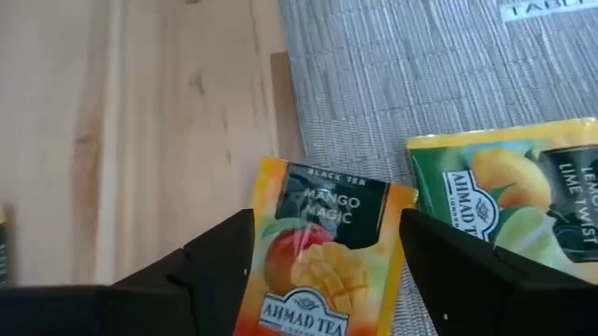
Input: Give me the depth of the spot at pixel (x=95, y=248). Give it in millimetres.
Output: 128 millimetres
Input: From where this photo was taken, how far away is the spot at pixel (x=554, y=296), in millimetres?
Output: 49 millimetres
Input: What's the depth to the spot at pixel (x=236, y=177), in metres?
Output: 0.13 metres
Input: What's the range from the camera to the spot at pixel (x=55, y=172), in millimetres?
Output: 139 millimetres
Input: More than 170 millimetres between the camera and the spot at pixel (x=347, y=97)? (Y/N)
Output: N
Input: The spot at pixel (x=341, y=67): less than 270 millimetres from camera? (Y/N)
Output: Y
